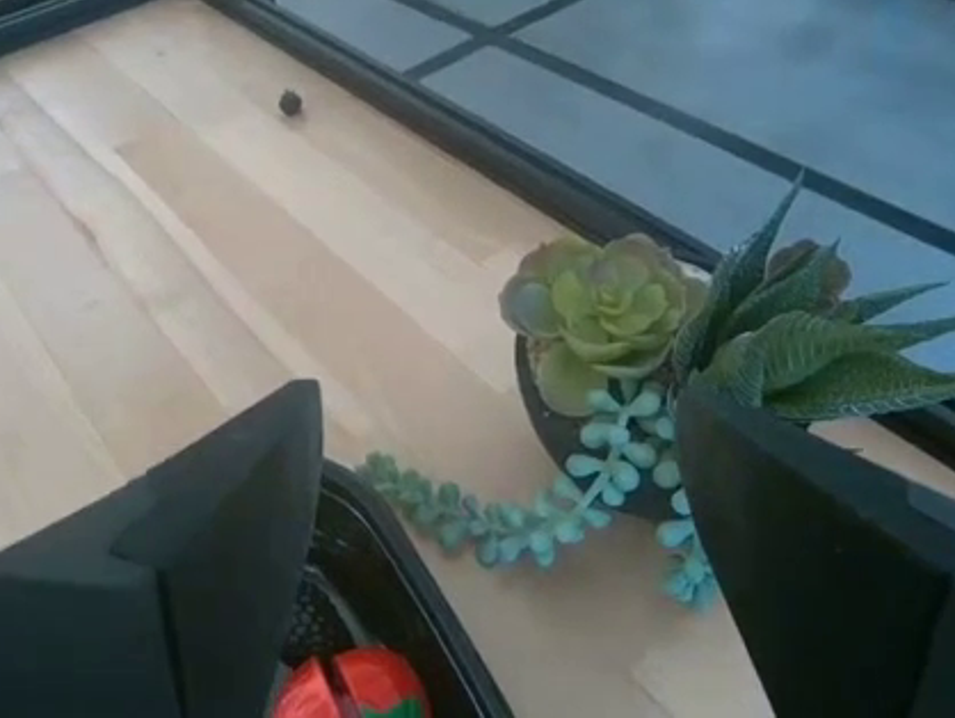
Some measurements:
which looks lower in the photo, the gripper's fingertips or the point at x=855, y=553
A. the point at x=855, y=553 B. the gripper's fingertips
A
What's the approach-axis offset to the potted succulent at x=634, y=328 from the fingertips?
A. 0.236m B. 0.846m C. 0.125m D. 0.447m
C
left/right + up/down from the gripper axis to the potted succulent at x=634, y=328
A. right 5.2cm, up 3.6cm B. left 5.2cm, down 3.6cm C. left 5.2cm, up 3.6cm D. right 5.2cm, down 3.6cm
D
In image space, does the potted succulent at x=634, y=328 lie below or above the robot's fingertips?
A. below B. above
B
